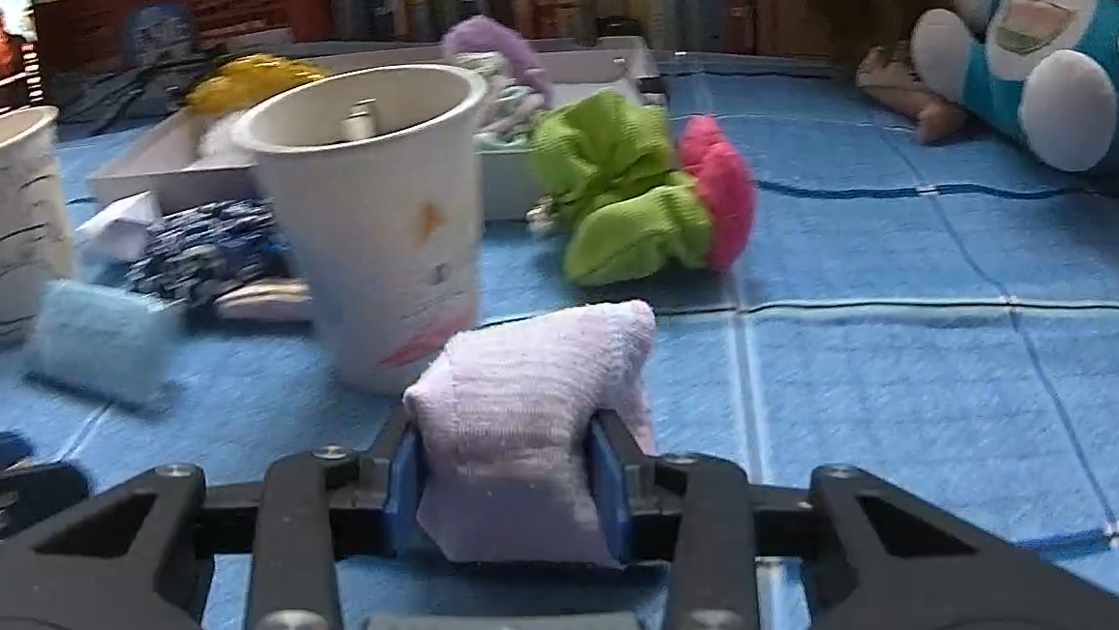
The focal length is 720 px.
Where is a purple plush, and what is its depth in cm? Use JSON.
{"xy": [478, 32], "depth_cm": 36.4}
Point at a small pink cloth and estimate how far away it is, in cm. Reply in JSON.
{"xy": [505, 407], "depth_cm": 12.4}
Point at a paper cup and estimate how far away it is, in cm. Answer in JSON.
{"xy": [381, 220], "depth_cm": 19.5}
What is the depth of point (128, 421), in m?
0.223
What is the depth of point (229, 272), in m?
0.268
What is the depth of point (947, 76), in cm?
37.6
